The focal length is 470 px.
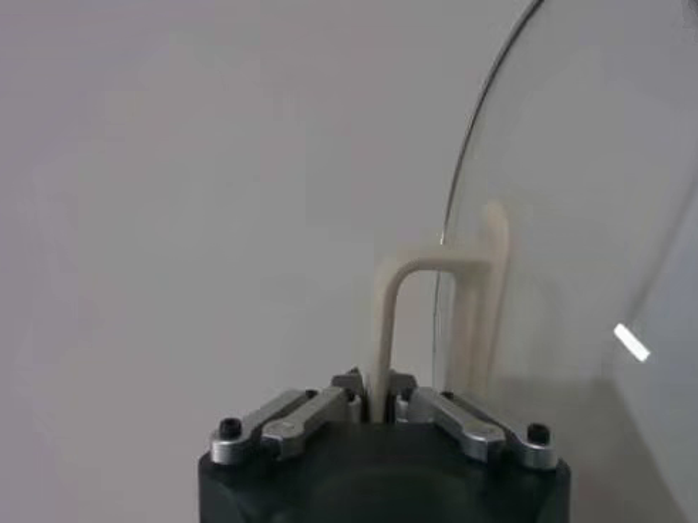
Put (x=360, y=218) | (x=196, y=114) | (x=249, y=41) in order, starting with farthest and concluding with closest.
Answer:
(x=360, y=218)
(x=196, y=114)
(x=249, y=41)

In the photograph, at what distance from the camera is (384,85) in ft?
1.59

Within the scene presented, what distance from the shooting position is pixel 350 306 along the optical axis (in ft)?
1.97

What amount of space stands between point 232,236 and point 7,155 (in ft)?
0.91

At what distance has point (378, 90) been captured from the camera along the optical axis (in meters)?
0.49

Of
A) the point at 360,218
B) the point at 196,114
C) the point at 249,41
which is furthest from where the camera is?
the point at 360,218

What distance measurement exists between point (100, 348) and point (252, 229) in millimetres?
244

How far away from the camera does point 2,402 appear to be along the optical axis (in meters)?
0.59

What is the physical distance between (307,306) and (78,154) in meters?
0.32

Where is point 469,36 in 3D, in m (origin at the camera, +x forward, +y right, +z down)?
(0.455, 0.118, -0.220)

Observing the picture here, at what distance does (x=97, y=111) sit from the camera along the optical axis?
520 mm

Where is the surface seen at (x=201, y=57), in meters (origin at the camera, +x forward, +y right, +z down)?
(0.483, -0.153, -0.211)

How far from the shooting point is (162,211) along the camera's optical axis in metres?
0.56

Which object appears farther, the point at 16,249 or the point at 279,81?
the point at 16,249

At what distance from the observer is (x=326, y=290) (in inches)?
23.43

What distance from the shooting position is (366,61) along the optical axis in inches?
18.68

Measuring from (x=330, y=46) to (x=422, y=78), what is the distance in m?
0.10

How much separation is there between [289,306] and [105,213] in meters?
0.25

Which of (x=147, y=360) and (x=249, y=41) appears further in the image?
(x=147, y=360)

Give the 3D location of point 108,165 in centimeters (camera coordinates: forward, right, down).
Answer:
(54.7, -28.1, -11.2)

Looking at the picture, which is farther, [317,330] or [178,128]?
[317,330]

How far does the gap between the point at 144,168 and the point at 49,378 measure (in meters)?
0.29

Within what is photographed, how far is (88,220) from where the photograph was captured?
56.9cm
